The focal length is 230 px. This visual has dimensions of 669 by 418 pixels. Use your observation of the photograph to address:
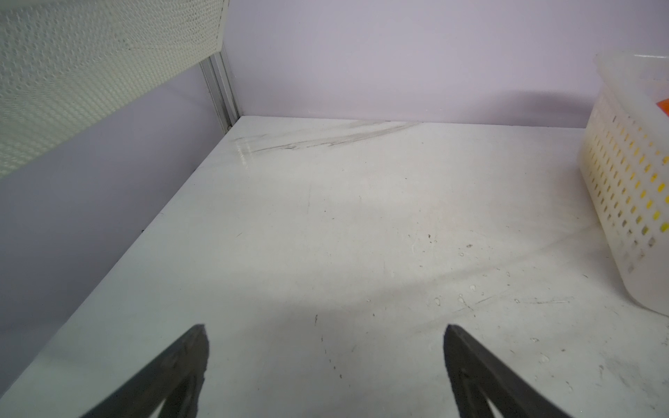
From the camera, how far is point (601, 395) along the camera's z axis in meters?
0.143

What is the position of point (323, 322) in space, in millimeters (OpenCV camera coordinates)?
(-4, 84, 182)

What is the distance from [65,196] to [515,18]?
1.759 ft

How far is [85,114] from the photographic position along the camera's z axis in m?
0.124

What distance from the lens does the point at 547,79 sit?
335mm

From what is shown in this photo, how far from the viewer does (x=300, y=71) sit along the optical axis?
39.2 cm

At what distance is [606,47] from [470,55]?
15.9cm

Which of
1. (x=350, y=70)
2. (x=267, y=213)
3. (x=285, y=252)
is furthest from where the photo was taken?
(x=350, y=70)

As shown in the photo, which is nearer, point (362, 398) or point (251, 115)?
point (362, 398)

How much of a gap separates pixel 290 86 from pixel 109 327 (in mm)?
379

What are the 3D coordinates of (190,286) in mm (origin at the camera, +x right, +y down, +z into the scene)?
(-122, 67, 209)

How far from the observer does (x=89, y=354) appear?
6.94 inches

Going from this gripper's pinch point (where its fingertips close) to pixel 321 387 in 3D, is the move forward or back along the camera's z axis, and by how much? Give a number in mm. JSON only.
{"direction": "forward", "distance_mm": 60}

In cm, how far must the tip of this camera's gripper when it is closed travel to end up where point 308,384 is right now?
8.6

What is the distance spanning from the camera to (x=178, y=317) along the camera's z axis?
0.626ft

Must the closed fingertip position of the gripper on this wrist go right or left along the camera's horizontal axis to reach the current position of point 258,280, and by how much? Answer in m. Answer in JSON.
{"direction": "left", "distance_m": 0.061}

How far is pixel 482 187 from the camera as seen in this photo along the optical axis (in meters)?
0.269

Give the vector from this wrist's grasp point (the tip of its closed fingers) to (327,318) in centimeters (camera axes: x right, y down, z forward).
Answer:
(0.0, 3.1, 8.9)

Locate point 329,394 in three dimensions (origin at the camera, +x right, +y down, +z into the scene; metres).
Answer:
(0.000, 0.113, 0.151)

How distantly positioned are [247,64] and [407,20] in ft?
0.848

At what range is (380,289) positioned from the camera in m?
0.196

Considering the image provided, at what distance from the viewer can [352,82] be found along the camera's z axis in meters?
0.387

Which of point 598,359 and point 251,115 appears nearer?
point 598,359

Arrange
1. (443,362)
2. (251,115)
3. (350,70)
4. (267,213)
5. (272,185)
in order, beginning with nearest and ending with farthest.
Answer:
(443,362), (267,213), (272,185), (350,70), (251,115)

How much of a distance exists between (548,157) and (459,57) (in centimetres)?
17.3

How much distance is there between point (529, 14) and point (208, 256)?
0.464 meters

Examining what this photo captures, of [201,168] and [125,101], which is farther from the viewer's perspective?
[201,168]
